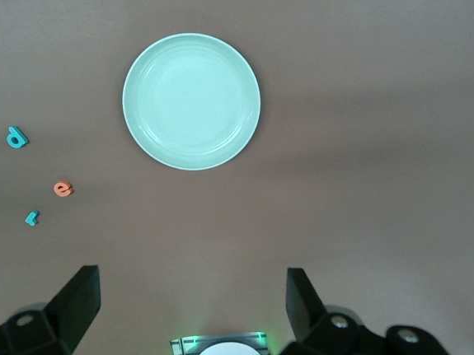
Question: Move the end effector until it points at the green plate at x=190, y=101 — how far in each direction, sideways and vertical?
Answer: Adjust 2.6 cm left and 10.8 cm up.

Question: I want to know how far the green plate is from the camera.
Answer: 47.9 cm or so.

